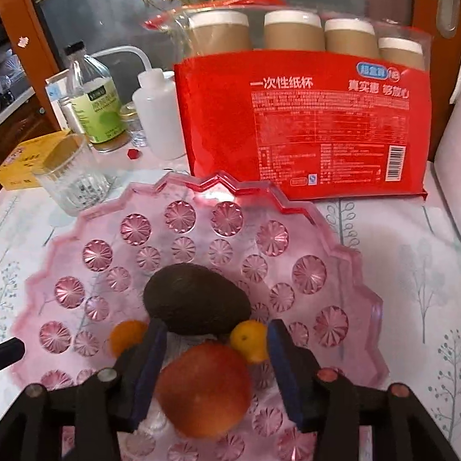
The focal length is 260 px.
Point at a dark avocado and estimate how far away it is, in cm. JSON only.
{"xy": [196, 300], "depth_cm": 18.0}
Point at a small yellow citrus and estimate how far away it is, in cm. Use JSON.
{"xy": [251, 340], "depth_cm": 16.9}
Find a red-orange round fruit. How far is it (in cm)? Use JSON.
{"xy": [204, 392], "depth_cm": 13.3}
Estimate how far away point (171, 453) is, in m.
0.146
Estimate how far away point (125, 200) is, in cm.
22.2
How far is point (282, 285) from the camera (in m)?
0.202
